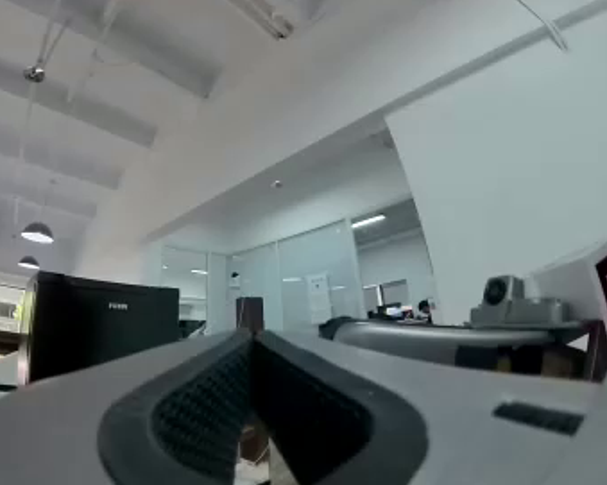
Question: Work out how far the point at x=156, y=305 is from the camera's viewpoint. Use metres.
Answer: about 0.73 metres

Question: How far apart are the point at x=437, y=92 and the point at x=172, y=9 in real space, point to point in metres?
Answer: about 2.36 metres

Question: What depth would a depth sensor at the camera report for the point at x=355, y=219 in metres?
Answer: about 3.87 metres

Question: I'd like the distance from the camera to the point at x=496, y=88. Use metres.
Answer: about 1.14 metres

Question: What's the distance to the point at x=172, y=9 from the camera position in metres?
Answer: about 1.74 metres

Question: Where along the depth axis is the point at x=419, y=144, counting from the camera in metres?
Answer: about 1.37 metres

Question: depth from camera for the point at x=393, y=36
Use metres.
Answer: about 1.45 metres

